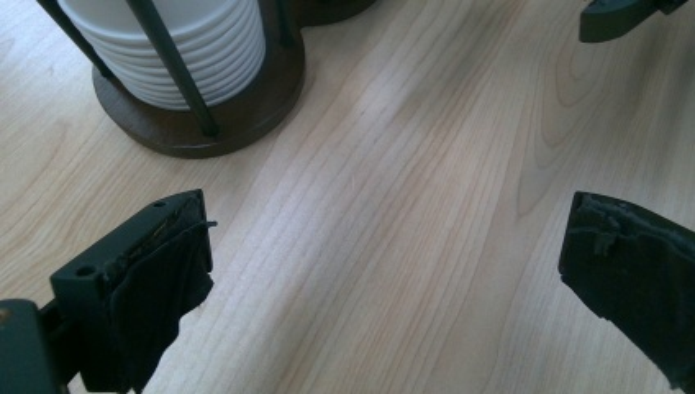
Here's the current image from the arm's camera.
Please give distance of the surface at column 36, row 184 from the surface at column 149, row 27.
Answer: roughly 117 millimeters
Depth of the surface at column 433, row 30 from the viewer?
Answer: roughly 216 millimeters
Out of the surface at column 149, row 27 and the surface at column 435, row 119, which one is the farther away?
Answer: the surface at column 435, row 119
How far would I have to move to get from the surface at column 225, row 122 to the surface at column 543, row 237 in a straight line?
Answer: roughly 163 millimeters
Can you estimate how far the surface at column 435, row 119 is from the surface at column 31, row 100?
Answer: roughly 212 millimeters
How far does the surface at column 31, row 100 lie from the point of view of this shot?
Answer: roughly 184 millimeters
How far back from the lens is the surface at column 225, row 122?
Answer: roughly 171 millimeters
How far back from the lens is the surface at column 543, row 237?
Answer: roughly 171 millimeters
